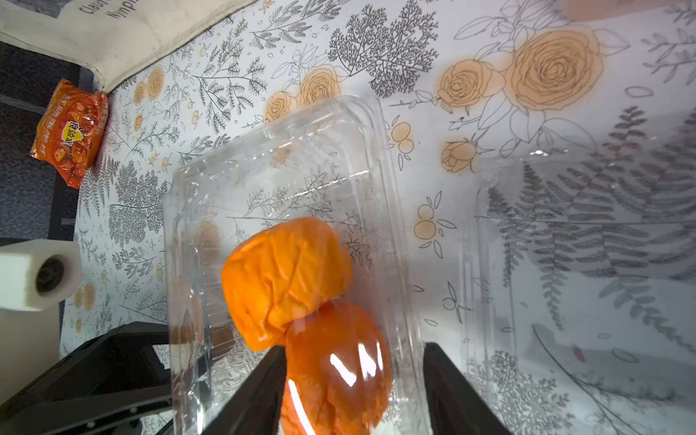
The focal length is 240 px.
Q: How far back from the lens is the spot at pixel <539, 43>? Give it in cm.
A: 12.9
Q: quick check: the spot at pixel <265, 264> or the spot at pixel <284, 197> closer to cam?
A: spot at pixel <265, 264>
Q: How far does the camera sit from the spot at pixel <240, 25>? Give it in cm.
A: 24.4
Q: Camera-to-spot at pixel <448, 290> range? Give it in cm.
A: 14.2
Q: Compute the depth of the spot at pixel <252, 40> in camera coordinates. Give it in cm.
A: 23.4
Q: Report the depth value at the spot at pixel <128, 349>. Give it in cm.
A: 17.4
Q: distance between the spot at pixel <240, 25> and the spot at pixel <539, 43>? Give it in cm.
A: 25.8
Q: What's the distance between the spot at pixel <284, 197> and the spot at pixel <448, 290>? Give it in cm.
A: 13.9
